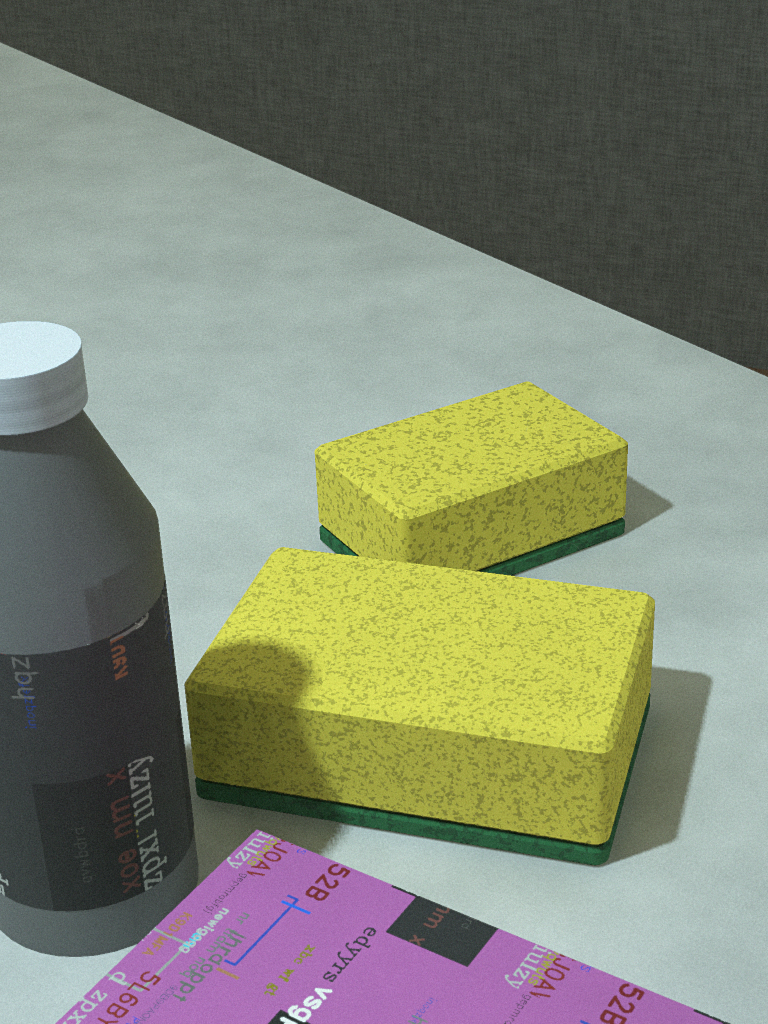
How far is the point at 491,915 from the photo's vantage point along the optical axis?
0.427 meters

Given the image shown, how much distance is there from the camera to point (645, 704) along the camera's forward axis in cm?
48.6

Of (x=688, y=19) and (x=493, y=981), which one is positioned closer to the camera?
(x=493, y=981)

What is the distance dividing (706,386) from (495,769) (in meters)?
0.292

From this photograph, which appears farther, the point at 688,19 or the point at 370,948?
the point at 688,19

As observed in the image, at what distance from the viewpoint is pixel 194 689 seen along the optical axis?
451 mm

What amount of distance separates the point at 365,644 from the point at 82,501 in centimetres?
11.7

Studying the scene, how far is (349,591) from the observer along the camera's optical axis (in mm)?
487

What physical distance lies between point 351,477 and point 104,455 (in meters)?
0.181

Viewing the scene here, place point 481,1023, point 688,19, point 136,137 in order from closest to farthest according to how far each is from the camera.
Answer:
point 481,1023, point 136,137, point 688,19

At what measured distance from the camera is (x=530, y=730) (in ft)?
1.405

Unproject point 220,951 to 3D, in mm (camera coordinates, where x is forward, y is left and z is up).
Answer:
(369, 35, -95)

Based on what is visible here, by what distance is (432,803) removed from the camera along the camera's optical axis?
44.6 cm

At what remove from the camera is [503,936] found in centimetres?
37.0

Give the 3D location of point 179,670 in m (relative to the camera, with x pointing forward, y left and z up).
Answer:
(0.524, 0.063, -0.049)

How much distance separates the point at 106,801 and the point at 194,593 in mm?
168

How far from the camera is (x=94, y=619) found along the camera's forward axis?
0.376 m
